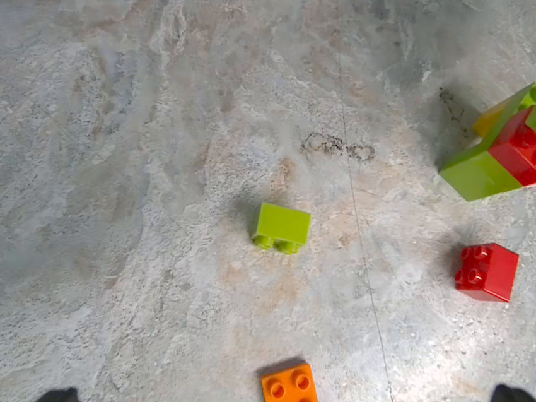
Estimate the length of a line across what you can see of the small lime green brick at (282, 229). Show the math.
Real size ≈ 3.2 cm
Edge pixels: (257, 223), (308, 236)
Size in the image = sqrt((308 - 257)^2 + (236 - 223)^2) = 53 px
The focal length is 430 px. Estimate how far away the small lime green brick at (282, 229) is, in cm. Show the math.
Distance from the camera = focal length * real size / size in the image = 430 * 3.2 / 53 = 26.0 cm
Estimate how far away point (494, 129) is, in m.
0.288
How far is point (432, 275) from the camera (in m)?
0.303
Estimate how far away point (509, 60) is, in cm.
35.4
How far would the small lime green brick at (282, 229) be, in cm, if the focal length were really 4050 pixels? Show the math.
Distance from the camera = focal length * real size / size in the image = 4050 * 3.2 / 53 = 244.5 cm
